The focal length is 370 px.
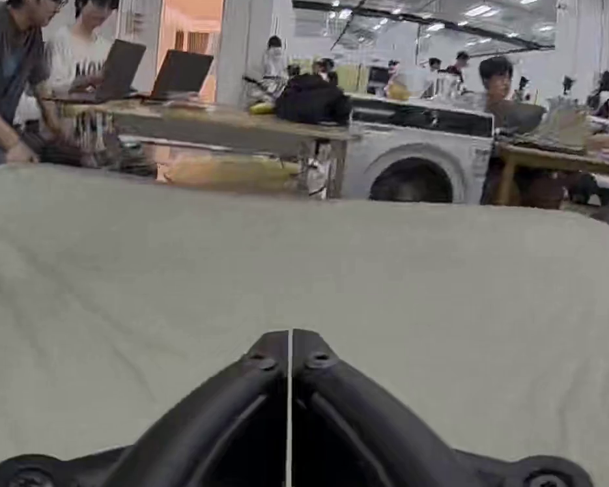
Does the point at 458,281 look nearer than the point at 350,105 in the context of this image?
Yes

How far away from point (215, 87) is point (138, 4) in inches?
79.52

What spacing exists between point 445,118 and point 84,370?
1.36m

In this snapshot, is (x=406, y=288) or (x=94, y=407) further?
(x=406, y=288)

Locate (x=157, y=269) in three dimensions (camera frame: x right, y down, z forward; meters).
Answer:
(-0.224, 0.045, 0.544)

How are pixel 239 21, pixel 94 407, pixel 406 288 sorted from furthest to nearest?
pixel 239 21
pixel 406 288
pixel 94 407

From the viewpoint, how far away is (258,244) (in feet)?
2.25

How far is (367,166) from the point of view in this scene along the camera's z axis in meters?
1.36

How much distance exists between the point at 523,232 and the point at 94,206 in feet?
3.45

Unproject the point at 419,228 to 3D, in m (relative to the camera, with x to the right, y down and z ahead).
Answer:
(0.270, -0.029, 0.854)

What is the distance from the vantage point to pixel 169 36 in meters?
5.34

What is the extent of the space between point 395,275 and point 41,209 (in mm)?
718

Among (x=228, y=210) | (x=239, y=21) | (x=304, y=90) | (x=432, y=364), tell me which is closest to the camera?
(x=432, y=364)

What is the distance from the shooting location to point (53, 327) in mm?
371

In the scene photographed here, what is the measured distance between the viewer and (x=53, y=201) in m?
0.71

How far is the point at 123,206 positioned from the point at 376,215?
609 millimetres

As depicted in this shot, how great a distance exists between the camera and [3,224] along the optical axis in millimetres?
554

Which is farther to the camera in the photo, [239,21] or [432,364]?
[239,21]

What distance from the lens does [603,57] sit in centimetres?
437.1

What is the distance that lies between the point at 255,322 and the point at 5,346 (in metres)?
0.30

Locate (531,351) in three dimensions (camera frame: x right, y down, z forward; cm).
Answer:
(30.5, 16.0, 44.0)

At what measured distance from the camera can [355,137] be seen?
4.276ft

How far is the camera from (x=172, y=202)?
833mm
